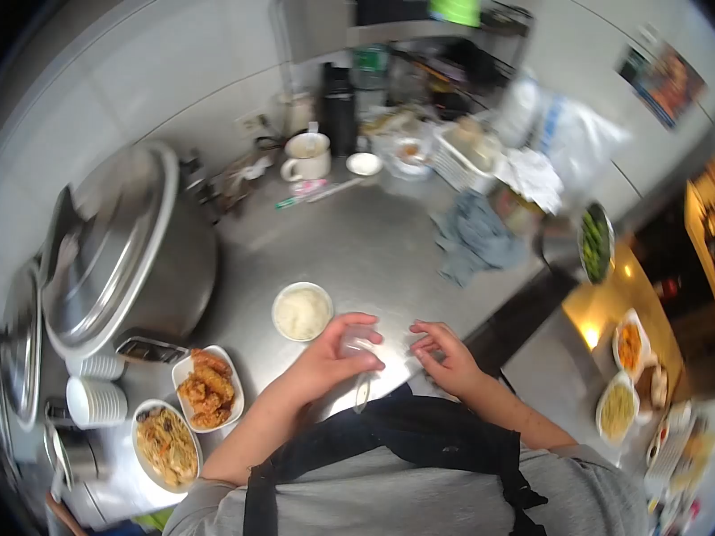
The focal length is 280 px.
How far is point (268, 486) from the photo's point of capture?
17.9 cm

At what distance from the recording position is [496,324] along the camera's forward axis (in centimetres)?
110.3

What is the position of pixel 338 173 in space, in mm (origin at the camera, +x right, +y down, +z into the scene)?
(-47, -228, 638)

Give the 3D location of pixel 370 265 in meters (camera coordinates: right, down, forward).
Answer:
(0.026, -0.004, 0.556)

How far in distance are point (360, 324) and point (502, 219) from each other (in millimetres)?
430

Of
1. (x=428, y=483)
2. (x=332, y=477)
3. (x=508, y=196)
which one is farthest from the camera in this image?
(x=508, y=196)

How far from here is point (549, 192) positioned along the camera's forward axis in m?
0.45

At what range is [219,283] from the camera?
54.0 centimetres

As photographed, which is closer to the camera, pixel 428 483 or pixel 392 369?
pixel 428 483

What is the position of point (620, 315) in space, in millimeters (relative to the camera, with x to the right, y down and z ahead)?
(725, 124, 486)

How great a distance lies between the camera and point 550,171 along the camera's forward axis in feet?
1.48

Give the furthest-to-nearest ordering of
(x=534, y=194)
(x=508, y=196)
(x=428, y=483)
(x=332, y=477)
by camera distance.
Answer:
(x=508, y=196)
(x=534, y=194)
(x=332, y=477)
(x=428, y=483)

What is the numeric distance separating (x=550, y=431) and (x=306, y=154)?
2.431 feet

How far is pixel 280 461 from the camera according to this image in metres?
0.21

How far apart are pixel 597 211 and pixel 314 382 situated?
0.70 metres

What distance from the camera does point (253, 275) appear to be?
54.5 centimetres

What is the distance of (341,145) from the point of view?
65.1cm

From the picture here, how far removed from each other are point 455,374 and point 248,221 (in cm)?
53.8

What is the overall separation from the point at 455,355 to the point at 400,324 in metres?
0.17

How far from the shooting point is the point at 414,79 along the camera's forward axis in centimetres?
70.1

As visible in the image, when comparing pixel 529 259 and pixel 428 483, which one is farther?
pixel 529 259

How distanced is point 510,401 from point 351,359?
0.826ft
